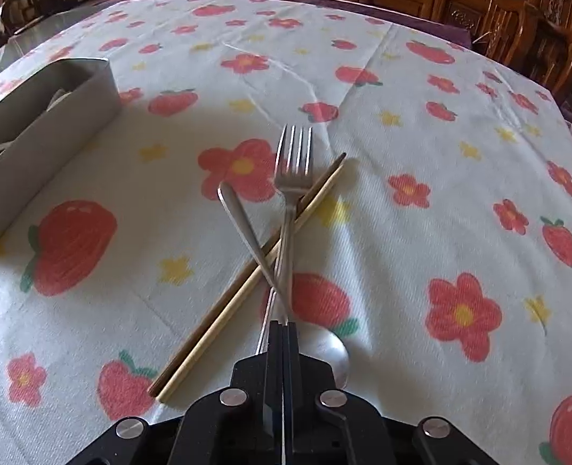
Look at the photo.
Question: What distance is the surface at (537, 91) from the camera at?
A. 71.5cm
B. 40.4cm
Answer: B.

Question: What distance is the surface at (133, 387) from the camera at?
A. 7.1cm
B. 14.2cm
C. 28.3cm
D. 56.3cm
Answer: B.

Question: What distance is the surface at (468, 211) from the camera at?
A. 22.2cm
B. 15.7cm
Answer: A.

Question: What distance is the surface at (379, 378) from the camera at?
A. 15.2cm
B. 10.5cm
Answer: A.

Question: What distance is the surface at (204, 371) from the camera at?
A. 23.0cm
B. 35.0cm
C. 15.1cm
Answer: C.

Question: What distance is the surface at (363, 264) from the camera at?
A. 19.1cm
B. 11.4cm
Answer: A.

